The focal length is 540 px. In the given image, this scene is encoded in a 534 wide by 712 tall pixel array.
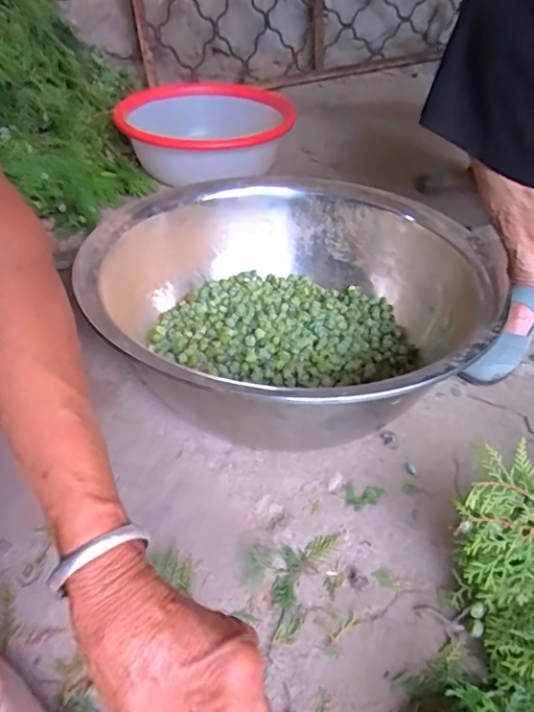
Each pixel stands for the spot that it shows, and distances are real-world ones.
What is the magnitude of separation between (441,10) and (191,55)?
84.7 centimetres

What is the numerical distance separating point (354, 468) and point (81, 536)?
1.154 ft

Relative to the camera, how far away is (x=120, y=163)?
3.467 ft

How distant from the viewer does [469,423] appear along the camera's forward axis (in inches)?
24.39

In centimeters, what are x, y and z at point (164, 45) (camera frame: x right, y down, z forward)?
(-27.6, -83.3, 142.7)

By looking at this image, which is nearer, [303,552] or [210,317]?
[303,552]

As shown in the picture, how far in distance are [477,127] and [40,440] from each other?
1.898 ft

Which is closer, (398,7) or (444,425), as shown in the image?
(444,425)

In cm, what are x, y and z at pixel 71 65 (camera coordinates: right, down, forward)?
(-41.6, -61.7, 112.7)

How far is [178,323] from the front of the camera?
70.8cm

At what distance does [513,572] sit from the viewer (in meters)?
0.402

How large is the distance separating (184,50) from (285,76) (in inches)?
13.82

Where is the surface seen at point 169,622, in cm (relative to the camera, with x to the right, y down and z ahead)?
(-4.6, 12.4, 25.0)

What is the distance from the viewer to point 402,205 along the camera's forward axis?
742 millimetres

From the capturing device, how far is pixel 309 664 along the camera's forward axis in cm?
41.4

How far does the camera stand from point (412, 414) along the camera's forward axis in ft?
2.048

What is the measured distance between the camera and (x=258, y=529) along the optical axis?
0.505 m

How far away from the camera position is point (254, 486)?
54.0 cm

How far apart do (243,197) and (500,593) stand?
581mm

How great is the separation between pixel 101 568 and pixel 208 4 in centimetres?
157.2

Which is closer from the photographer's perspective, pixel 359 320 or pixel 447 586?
pixel 447 586

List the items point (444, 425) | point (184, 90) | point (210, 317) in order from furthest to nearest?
point (184, 90) → point (210, 317) → point (444, 425)

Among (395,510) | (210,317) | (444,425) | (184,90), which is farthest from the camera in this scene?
(184,90)
